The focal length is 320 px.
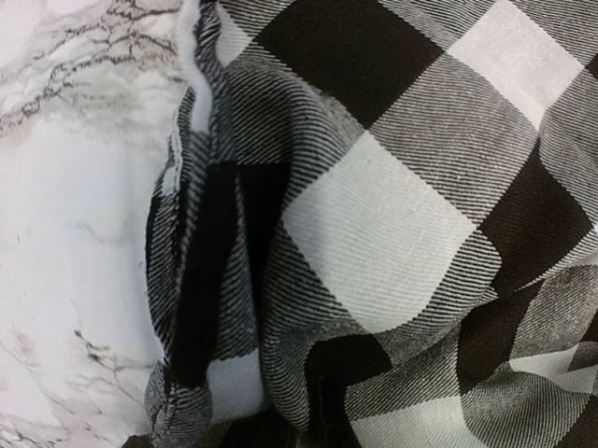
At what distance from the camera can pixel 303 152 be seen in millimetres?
86

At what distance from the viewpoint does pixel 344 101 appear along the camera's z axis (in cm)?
8.8

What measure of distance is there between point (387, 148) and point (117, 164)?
3.29 inches

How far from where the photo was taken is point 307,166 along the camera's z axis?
0.284 feet

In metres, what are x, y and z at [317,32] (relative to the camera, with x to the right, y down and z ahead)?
(0.004, -0.061, 0.084)

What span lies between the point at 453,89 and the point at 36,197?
14.8 centimetres

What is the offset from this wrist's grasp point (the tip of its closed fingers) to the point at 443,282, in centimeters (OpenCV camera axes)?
(4.3, -3.6, 0.0)

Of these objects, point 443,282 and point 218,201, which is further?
point 443,282

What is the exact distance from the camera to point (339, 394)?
8.0cm

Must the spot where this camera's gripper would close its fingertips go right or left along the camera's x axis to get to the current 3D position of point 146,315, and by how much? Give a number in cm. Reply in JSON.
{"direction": "left", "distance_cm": 5.2}

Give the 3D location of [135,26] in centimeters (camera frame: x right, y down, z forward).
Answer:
(-5.7, -6.8, 8.0)

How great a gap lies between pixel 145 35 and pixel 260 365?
0.350ft

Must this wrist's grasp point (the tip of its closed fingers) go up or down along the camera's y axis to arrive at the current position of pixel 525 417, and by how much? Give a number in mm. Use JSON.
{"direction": "down", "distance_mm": 26}

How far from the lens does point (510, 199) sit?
3.70 inches

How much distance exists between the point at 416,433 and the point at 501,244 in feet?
0.253

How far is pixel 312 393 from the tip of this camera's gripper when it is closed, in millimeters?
17

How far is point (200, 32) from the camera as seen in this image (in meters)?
0.081

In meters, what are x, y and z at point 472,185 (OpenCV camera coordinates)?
(0.055, -0.015, 0.093)

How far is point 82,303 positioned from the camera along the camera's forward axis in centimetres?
8.8

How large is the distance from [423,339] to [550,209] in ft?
0.231

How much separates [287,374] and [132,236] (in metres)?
0.061

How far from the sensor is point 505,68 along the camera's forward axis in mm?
91

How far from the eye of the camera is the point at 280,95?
8.4 cm
